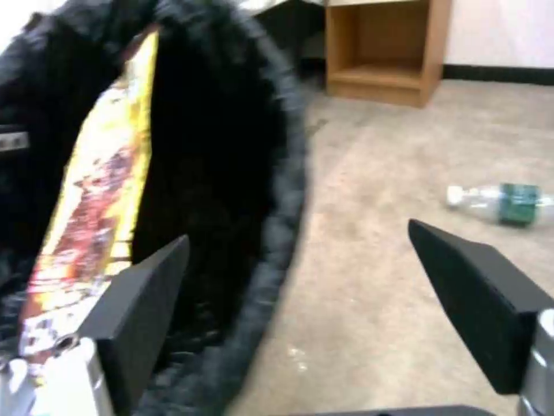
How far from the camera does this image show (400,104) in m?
1.091

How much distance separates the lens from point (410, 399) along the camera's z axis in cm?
37.3

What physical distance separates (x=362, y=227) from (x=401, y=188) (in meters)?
0.163

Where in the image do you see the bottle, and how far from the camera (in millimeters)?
(500, 202), 569 millimeters

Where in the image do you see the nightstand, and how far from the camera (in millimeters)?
(384,52), 1308 millimeters

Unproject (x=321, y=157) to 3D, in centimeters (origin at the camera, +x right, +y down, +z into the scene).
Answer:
(13.4, -10.9, 87.0)

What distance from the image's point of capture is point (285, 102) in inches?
7.96

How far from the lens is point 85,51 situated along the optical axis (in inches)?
9.60

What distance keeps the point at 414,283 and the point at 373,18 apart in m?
1.087

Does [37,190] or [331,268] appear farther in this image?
[331,268]

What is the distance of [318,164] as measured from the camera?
84.3 centimetres

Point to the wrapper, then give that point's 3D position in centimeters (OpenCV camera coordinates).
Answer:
(93,213), at (-12.5, 0.4, 19.3)

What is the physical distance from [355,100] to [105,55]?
42.20 inches

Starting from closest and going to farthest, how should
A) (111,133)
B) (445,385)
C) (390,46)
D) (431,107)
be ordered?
1. (111,133)
2. (445,385)
3. (431,107)
4. (390,46)

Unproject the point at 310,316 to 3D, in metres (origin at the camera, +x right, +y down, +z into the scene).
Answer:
(0.057, 0.140, 0.479)

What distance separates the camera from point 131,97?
0.216 metres

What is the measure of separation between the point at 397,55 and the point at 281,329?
3.821 feet

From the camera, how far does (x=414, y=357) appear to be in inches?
16.15

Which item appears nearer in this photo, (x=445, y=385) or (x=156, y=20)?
(x=156, y=20)

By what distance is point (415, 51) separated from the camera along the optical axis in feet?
4.009
